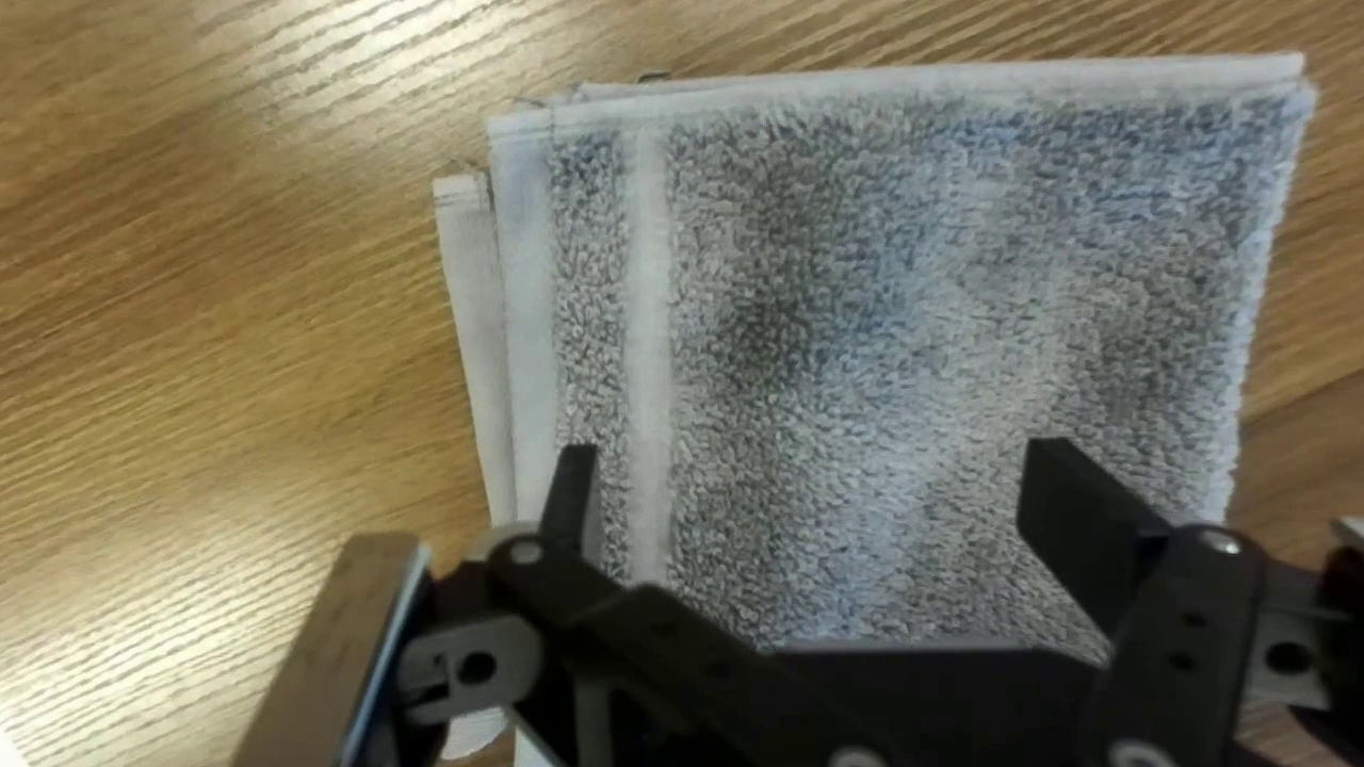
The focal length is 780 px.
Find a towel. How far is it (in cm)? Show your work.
Position in the image: (874, 273)
Opposite edges: (507, 378), (1245, 355)
Apparent size = √((1245 − 507)² + (378 − 355)²) = 738 px
True size ≈ 17.6 cm
Depth = focal length × true size ÷ apparent size = 780 × 17.6 ÷ 738 = 18.6 cm
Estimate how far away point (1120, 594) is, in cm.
12.2
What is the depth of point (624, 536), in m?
0.199
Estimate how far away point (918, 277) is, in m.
0.182
